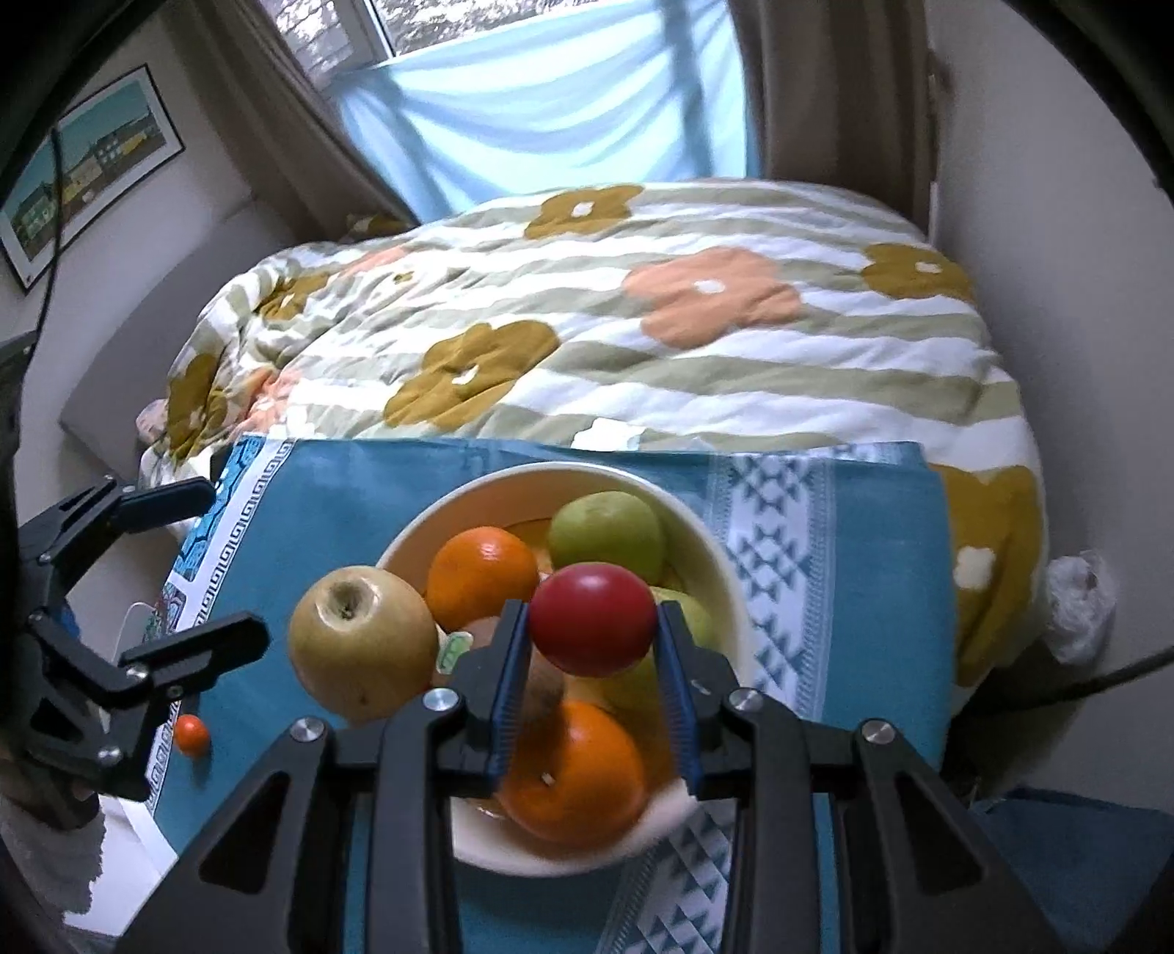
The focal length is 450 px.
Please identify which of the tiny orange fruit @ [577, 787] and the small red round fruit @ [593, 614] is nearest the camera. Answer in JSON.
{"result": "small red round fruit"}
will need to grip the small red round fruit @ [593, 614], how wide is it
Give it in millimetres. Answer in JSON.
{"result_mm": 33}
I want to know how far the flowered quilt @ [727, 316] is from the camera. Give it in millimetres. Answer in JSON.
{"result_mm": 599}
